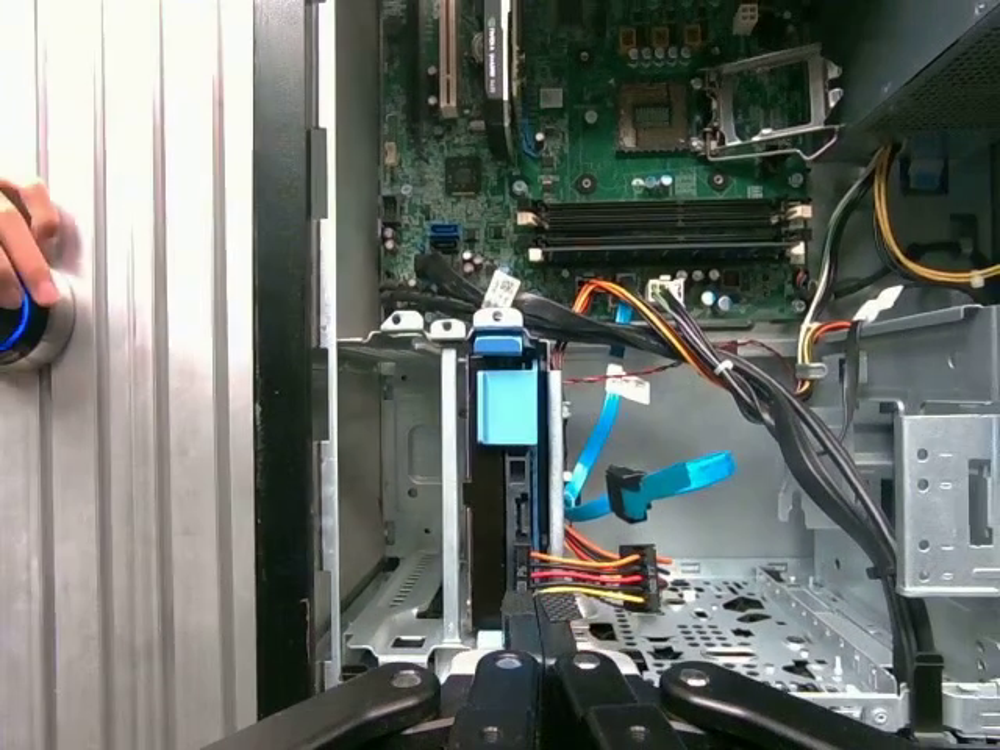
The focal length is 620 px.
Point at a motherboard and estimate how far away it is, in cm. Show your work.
Location: (557, 155)
Opposite edges: (382, 163), (807, 163)
Size in pixels = 807 - 382 = 425 px
True size: about 24.3 cm
Depth = focal length * true size / size in pixels = 620 * 24.3 / 425 = 35.4 cm
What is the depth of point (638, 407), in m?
0.373
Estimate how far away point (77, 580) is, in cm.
39.6
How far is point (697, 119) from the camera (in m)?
0.352
